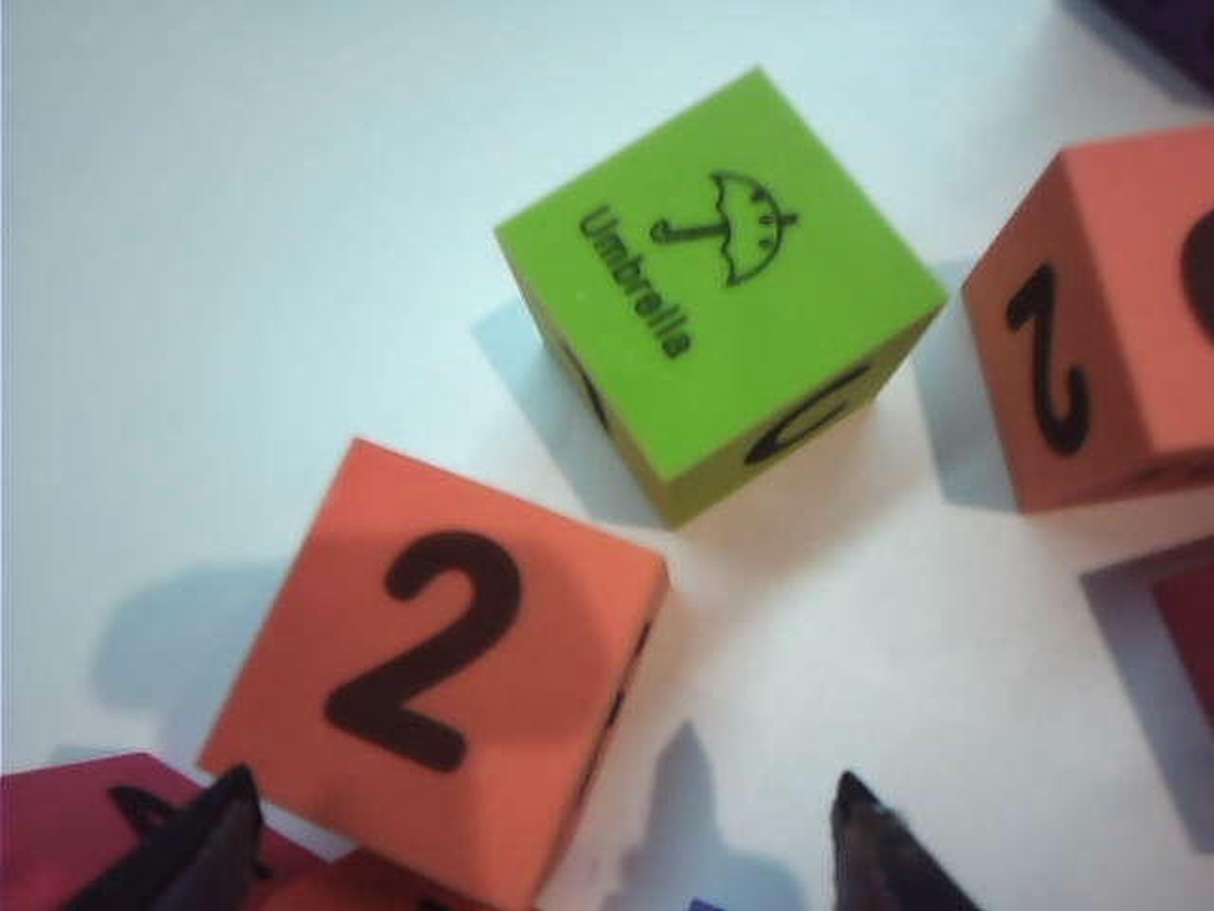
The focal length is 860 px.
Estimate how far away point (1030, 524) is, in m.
0.167
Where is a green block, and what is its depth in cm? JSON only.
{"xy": [717, 285], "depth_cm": 13.1}
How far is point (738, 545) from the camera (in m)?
0.170
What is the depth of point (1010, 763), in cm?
15.6
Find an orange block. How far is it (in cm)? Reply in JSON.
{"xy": [423, 701], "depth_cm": 11.7}
